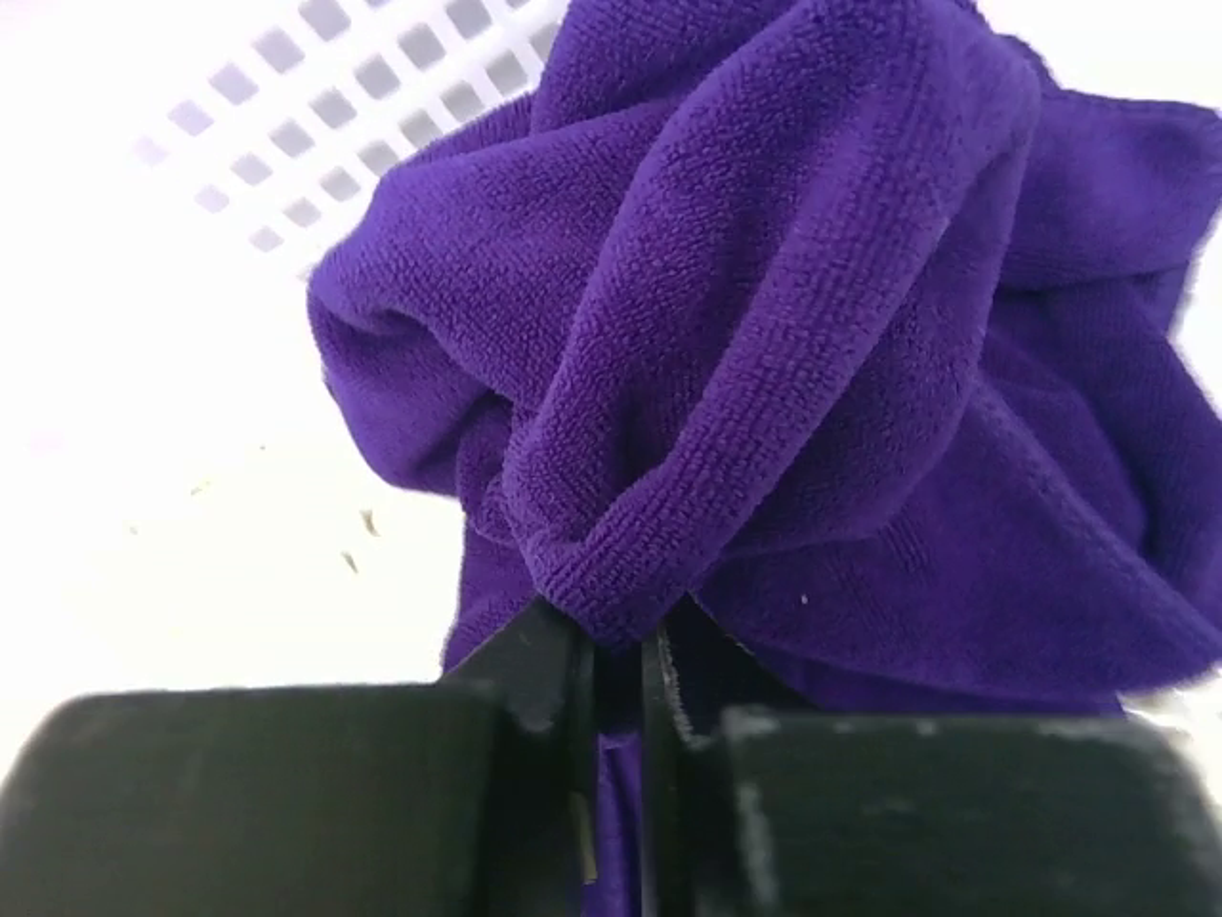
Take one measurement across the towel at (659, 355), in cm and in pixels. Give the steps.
Physical span ≈ 15.7 cm
Opposite edges: (321, 355), (1177, 355)
Apparent span = 1177 − 321 = 856 px
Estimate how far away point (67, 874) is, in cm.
2.9
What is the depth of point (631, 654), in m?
0.10
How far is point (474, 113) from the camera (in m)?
0.14
